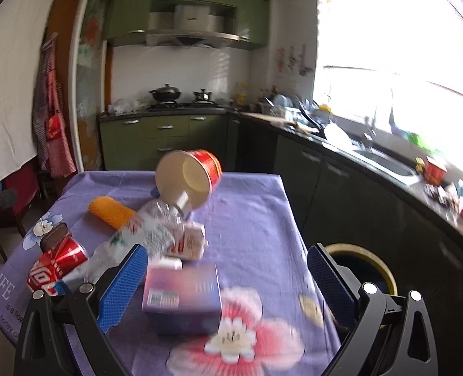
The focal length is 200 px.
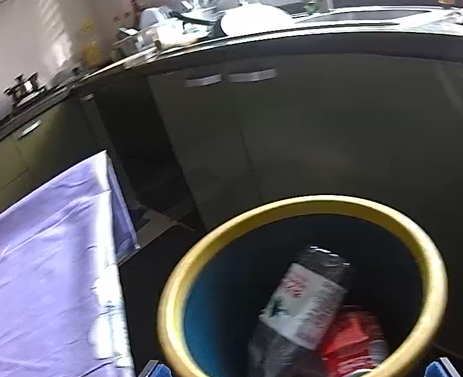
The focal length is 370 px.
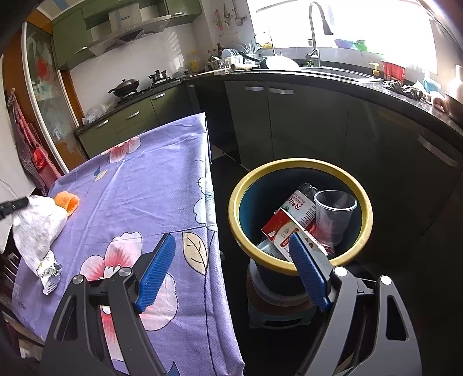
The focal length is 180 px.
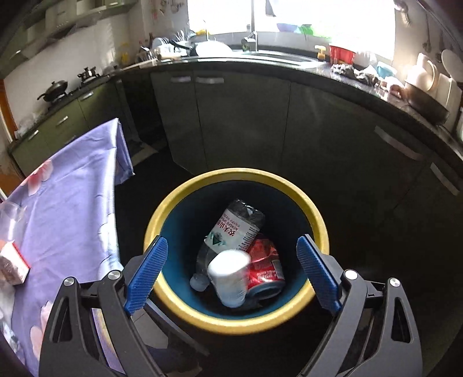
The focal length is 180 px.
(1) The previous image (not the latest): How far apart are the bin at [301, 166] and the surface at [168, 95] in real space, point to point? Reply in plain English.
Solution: They're about 69.5 inches apart.
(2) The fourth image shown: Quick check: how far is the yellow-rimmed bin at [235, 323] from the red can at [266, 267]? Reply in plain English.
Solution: Estimated: 5.4 inches.
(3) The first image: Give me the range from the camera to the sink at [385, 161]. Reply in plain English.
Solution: I'd estimate 32.7 inches.
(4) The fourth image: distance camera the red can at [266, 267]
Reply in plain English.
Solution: Close to 10.5 inches.
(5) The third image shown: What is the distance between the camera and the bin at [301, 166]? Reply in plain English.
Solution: It's roughly 13.1 inches from the lens.
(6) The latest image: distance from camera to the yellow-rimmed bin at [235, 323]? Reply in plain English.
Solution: About 5.5 inches.
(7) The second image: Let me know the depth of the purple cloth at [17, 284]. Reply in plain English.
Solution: 13.1 inches or so.
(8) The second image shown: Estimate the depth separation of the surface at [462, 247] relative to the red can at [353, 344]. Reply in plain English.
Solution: Estimated 9.5 inches.
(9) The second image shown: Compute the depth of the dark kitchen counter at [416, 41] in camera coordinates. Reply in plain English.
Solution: Maybe 17.7 inches.
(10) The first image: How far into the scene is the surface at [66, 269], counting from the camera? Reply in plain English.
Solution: Looks like 7.0 inches.
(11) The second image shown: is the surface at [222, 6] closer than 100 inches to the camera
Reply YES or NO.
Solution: YES.
